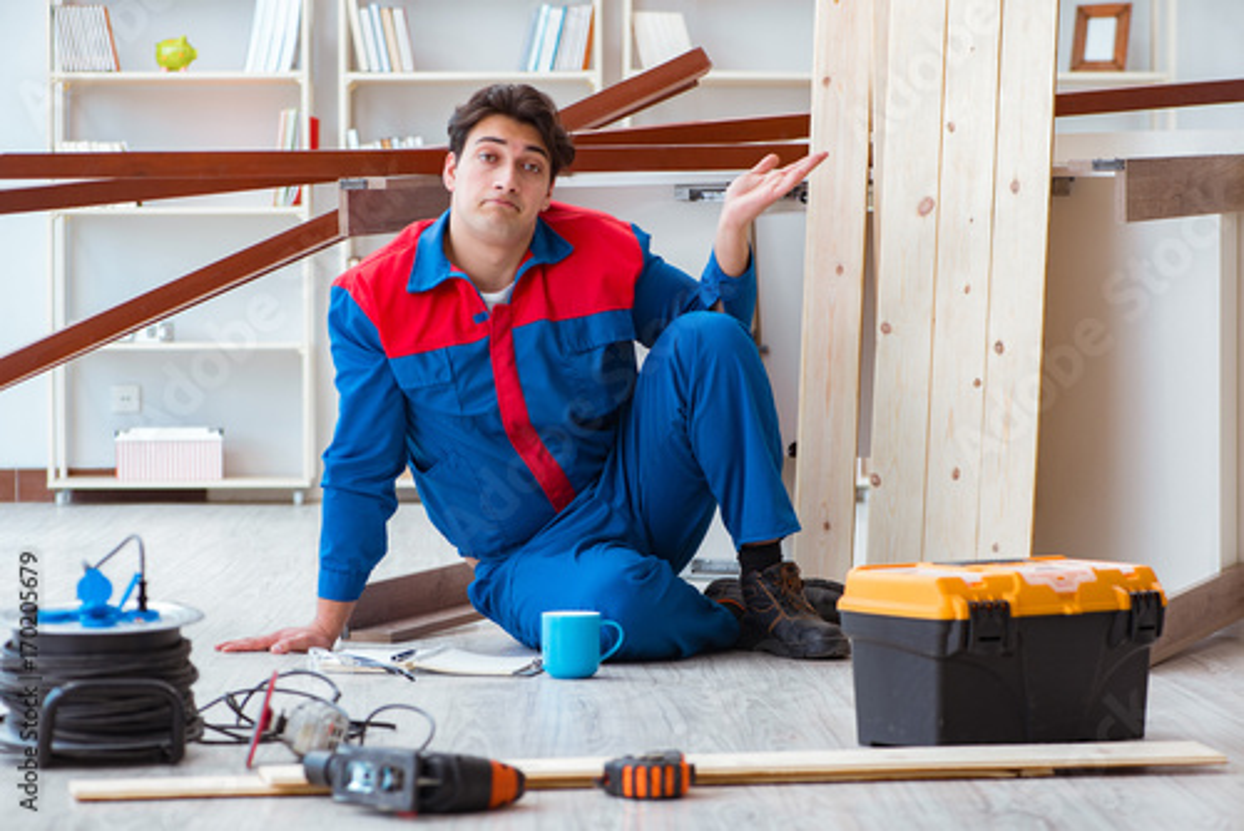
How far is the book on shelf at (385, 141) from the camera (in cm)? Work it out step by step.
Edges: (345, 138), (423, 138)
Physical span ≈ 29.7 cm
Span in pixels = 423 − 345 = 78 px
Focal length ≈ 1550 px
Distance from the camera = focal length × physical span / span in pixels = 1550 × 29.7 / 78 = 590.2 cm
